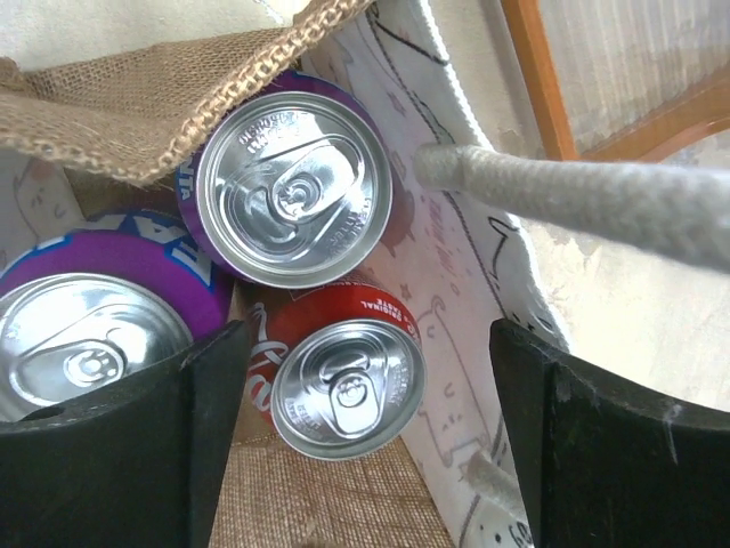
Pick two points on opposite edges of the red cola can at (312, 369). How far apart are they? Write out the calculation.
True size ≈ 5.8 cm
Opposite edges: (249, 378), (421, 356)
Size in the image = √((421 − 249)² + (378 − 356)²) = 173 px
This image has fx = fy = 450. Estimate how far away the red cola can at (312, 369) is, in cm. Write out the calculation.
Depth = focal length × true size / size in the image = 450 × 5.8 / 173 = 15.1 cm
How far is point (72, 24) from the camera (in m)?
0.185
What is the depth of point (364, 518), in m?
0.183
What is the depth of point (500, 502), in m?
0.140
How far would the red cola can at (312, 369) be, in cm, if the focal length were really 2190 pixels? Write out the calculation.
Depth = focal length × true size / size in the image = 2190 × 5.8 / 173 = 73.4 cm
